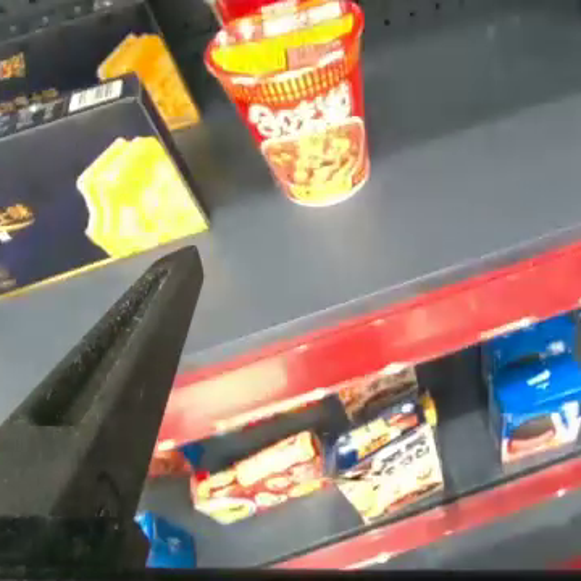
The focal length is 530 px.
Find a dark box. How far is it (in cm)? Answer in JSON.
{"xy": [44, 192], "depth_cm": 30.9}
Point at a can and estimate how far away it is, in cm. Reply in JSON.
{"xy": [284, 55], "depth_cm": 28.5}
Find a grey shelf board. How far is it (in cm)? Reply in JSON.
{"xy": [552, 131], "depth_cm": 37.4}
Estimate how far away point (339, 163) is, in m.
0.34
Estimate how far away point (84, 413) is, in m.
0.08
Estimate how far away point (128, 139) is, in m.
0.30
